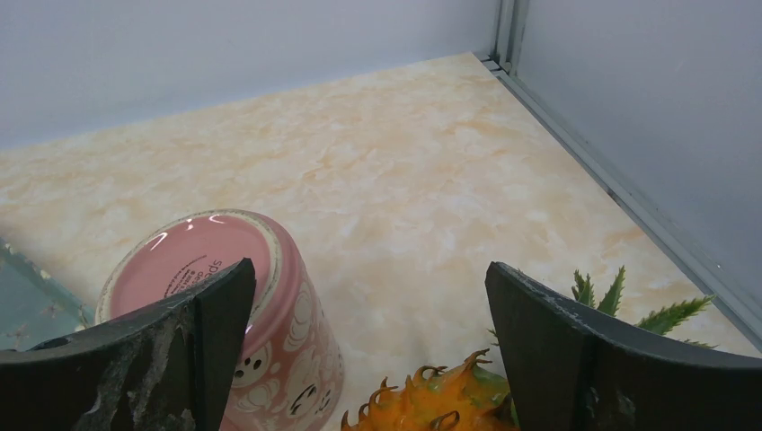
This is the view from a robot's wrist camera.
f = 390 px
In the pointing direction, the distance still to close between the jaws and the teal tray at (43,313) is 5.1 cm.
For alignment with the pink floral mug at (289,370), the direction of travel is left.
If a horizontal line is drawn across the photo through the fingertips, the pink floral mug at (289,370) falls below it.
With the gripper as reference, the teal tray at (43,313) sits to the left.
